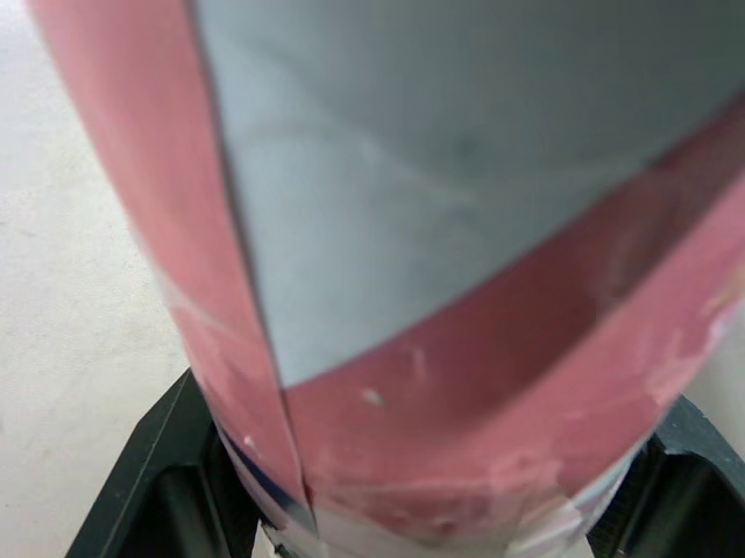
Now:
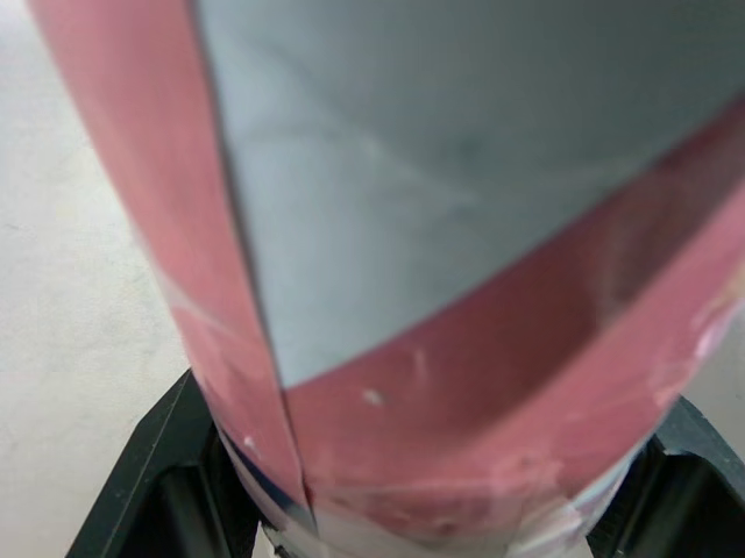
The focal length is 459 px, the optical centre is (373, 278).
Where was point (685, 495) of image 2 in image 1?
on the gripper
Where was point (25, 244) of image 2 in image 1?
[41, 251]
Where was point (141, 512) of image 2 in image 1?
on the gripper
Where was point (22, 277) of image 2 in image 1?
[41, 285]
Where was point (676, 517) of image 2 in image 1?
on the gripper
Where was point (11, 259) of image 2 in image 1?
[28, 267]
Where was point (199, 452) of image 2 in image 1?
on the gripper
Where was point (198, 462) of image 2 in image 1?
on the gripper
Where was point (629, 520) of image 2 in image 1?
on the gripper
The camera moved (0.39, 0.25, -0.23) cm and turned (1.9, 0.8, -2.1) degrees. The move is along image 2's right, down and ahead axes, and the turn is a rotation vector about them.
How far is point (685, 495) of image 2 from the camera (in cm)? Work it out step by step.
In image 1: it moves with the camera, so can't triangulate
Estimated depth: about 6.0 cm
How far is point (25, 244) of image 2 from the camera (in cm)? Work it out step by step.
In image 1: (41, 251)
Lens distortion: small
With the camera's turn undone = (41, 251) rotated by (-1.9, -0.8, 2.1) degrees = (33, 254)
Parallax in y = 254 - 244 = 10 px
Pixels from centre = 254 - 278 = -24 px
Depth = (focal length * move down - pixels from centre * move ahead) / parallax = (459 * 0.25 - (-24) * (-0.23)) / 10 = (114.75 - 5.52) / 10 = 109.23 / 10 = 10.9 cm
